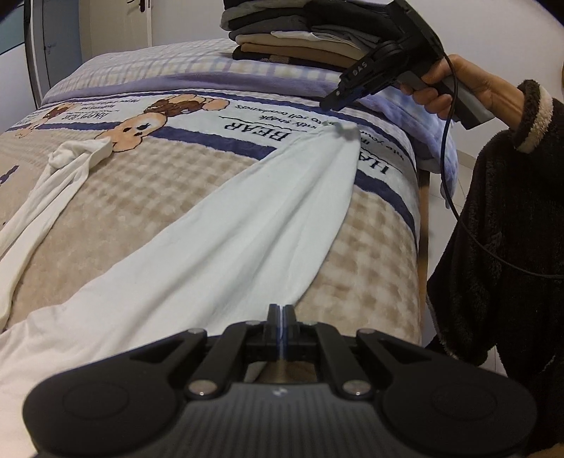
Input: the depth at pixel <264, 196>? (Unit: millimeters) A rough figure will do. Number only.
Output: 235
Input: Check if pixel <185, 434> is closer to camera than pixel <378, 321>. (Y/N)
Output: Y
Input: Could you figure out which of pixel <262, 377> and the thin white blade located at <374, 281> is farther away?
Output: not in this picture
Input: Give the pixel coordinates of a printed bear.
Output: <136, 132>
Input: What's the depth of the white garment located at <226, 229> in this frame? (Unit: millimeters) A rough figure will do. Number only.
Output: 203
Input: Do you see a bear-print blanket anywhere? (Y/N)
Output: Y
